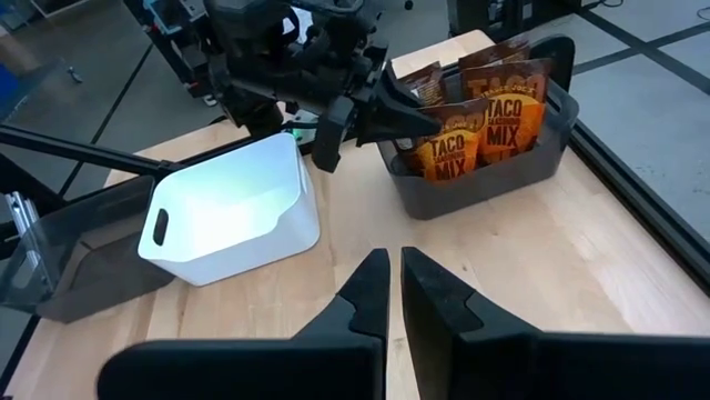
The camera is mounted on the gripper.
Query: Give me the direct distance from the spot at x=379, y=139 to the spot at x=661, y=59. Measure in centimeters.
Result: 202.5 centimeters
Query: Distance, the spot at x=154, y=300 to the spot at x=81, y=266, in centimeters?
Result: 17.1 centimeters
Query: Give the 3D distance separating the spot at x=300, y=49 and the spot at x=483, y=82. Measure in centimeters.
Result: 17.9 centimeters
Query: What is the depth value of the spot at x=661, y=59, in centimeters?
Result: 166.4 centimeters
